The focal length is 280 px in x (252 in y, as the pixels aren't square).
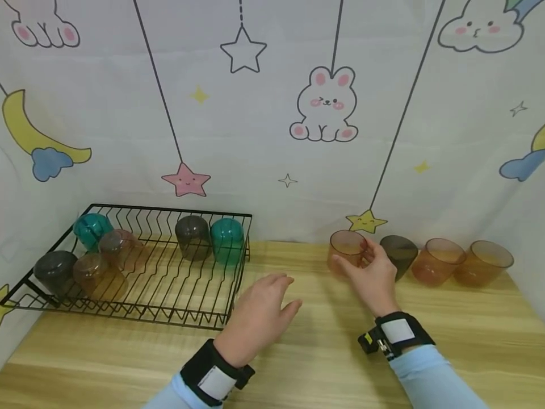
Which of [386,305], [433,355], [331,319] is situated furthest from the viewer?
[331,319]

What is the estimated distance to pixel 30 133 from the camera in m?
0.51

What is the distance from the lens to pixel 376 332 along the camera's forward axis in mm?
461

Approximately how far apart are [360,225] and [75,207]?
0.67 metres

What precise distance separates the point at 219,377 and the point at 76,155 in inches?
21.48

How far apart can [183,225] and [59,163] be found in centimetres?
30.8

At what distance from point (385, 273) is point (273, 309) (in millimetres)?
218

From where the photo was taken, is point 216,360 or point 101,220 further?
point 101,220

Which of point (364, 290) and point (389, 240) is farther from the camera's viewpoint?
point (389, 240)

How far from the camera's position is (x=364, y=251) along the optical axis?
587mm

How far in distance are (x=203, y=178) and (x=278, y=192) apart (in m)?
0.17

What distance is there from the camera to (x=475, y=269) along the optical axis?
0.65m

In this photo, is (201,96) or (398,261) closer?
(201,96)

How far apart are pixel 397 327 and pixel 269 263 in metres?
0.31

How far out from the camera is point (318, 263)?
670mm

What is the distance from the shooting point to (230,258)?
0.61 metres

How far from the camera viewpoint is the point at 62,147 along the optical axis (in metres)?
0.56

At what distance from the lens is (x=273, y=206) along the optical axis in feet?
2.13

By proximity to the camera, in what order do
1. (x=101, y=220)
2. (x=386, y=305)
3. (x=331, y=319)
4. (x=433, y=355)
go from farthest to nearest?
(x=101, y=220) → (x=331, y=319) → (x=386, y=305) → (x=433, y=355)

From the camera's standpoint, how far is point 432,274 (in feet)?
2.09

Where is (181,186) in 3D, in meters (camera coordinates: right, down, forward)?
(-0.202, -0.044, 0.603)

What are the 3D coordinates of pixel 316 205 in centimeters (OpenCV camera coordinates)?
(9.9, 0.2, 63.6)

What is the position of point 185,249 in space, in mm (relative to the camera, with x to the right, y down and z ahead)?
(-200, 114, 625)
